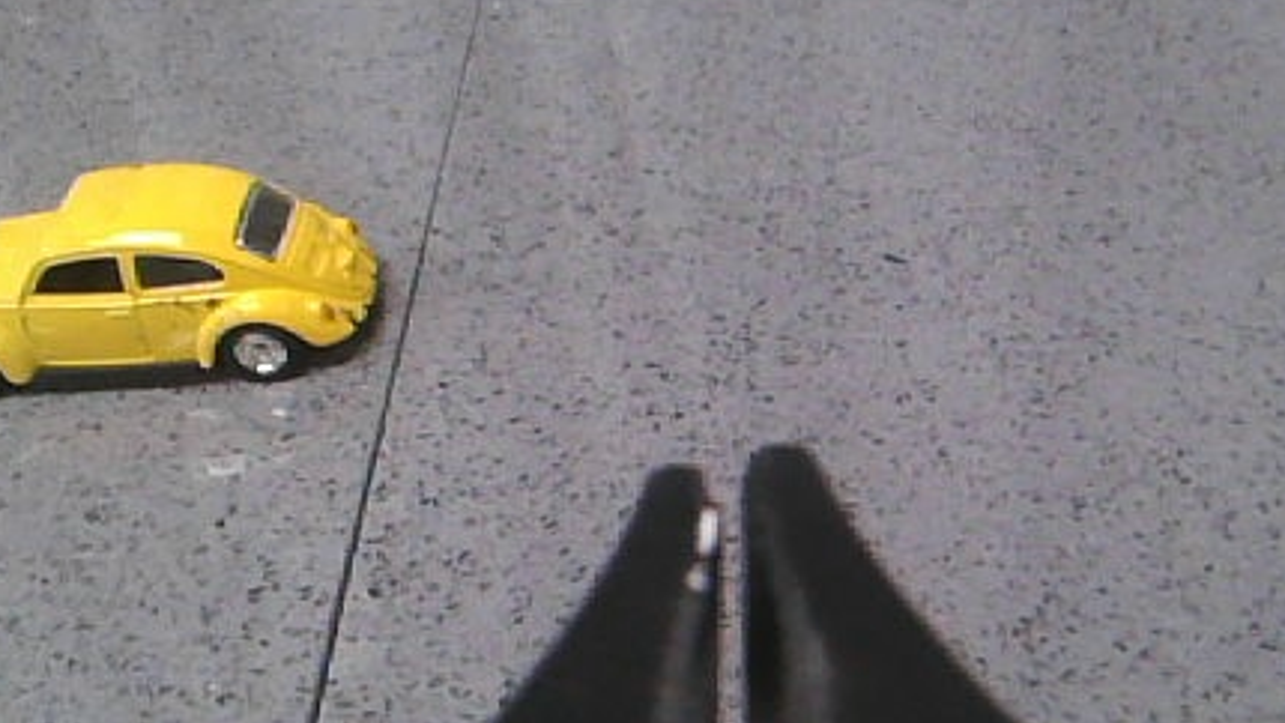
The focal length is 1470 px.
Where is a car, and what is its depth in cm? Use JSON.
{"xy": [177, 261], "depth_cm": 33.4}
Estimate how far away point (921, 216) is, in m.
0.392
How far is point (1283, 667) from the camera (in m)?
0.270
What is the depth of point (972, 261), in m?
0.374
